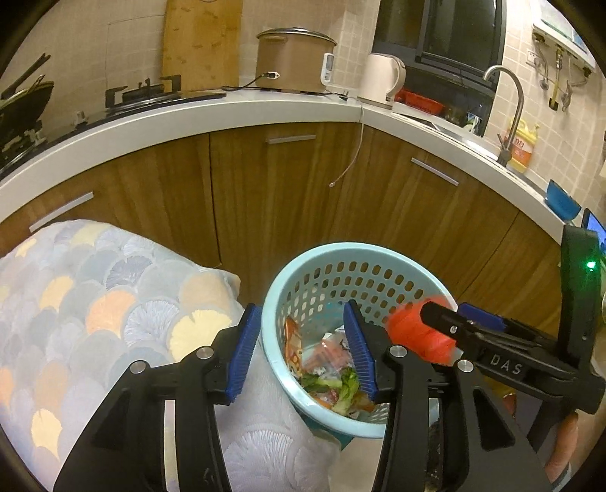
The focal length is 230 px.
Q: how much farther is the point at <357, 119> compared to the point at <129, 186>
A: 28.1 cm
Q: how much farther is the point at <160, 204> compared to the point at <106, 286>
A: 20.3 cm
Q: how much farther is the point at <225, 84> compared to the point at <498, 225>
A: 28.6 cm
Q: From where this photo was taken, how far away is the point at <178, 195>?
A: 38.7 cm
Q: Give the 3D distance separating the point at <129, 186> and the point at <106, 286>.
A: 22.1 cm
Q: Distance between the point at <357, 119> and the point at <160, 204> please
A: 55.6 cm
